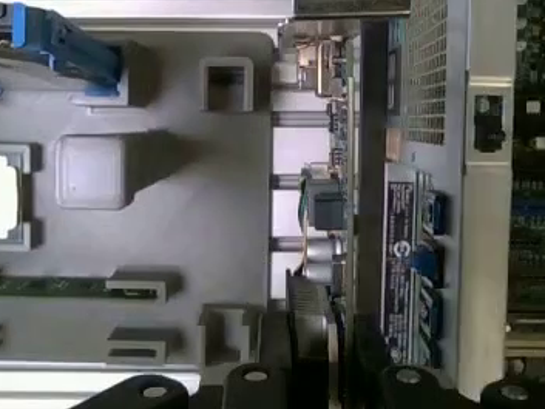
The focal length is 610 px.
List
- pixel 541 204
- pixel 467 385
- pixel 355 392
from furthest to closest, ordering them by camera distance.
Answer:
pixel 541 204 → pixel 467 385 → pixel 355 392

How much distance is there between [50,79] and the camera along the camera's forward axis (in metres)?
0.298

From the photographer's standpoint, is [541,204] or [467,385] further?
[541,204]

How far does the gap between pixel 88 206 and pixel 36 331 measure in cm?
18.0

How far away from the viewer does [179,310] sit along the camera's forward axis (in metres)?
0.384

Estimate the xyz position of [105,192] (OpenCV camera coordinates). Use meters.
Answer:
(-0.065, -0.005, 0.236)

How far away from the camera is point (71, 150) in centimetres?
23.4

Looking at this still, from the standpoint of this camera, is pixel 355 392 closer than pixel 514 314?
Yes

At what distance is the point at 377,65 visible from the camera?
35.2cm

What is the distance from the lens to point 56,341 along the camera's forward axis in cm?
38.3

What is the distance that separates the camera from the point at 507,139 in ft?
0.681

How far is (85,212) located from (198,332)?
0.103 meters

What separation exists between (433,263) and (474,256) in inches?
1.14

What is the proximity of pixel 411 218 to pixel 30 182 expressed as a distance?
23.3 centimetres

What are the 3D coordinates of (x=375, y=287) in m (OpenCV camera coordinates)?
(0.062, 0.050, 0.373)

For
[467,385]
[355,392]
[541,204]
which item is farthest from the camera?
[541,204]

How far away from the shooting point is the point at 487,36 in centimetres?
20.2

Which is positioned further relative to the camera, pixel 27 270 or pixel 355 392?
pixel 27 270

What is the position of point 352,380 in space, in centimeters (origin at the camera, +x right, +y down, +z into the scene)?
(1.7, 3.7, 13.3)

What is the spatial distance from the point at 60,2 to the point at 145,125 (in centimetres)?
9.5

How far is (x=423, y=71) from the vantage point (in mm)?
270

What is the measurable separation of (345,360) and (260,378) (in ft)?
0.095

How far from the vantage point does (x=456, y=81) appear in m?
0.215
